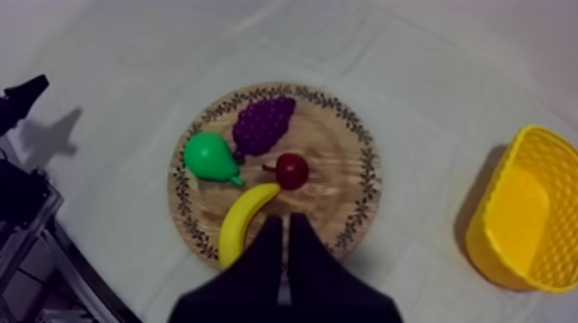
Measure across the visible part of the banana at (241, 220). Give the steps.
Actual size ≈ 11.3 cm
Edges: (219, 257), (264, 183)
Apparent size = √((264 - 219)² + (257 - 183)²) = 87 px
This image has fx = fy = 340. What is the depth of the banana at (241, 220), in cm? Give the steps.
Depth = focal length × actual size / apparent size = 340 × 11.3 / 87 = 44.2 cm
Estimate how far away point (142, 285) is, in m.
0.411
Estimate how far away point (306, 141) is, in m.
0.491
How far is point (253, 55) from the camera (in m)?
0.562
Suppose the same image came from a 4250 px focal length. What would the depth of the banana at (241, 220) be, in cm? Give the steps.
Depth = focal length × actual size / apparent size = 4250 × 11.3 / 87 = 552.0 cm
